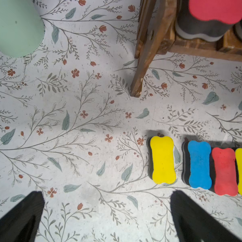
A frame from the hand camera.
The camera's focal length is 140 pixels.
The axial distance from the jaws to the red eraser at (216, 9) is 5 cm.
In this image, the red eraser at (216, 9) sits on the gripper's right.
